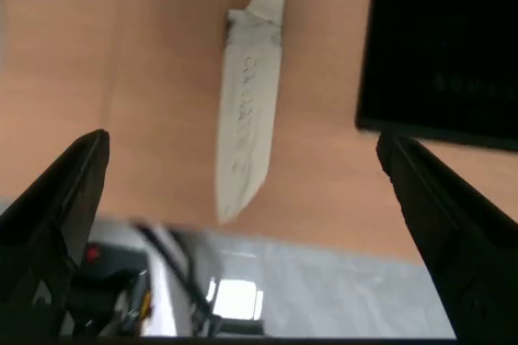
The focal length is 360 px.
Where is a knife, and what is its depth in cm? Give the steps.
Pixel: (254, 25)
Opposite edges: (223, 82), (277, 88)
Apparent size = sqrt((277 - 223)^2 + (88 - 82)^2) = 54 px
Real size: about 4.2 cm
Distance = focal length * real size / apparent size = 360 * 4.2 / 54 = 28.0 cm
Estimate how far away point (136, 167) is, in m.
0.28
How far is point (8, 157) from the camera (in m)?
0.28
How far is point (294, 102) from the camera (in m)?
0.28
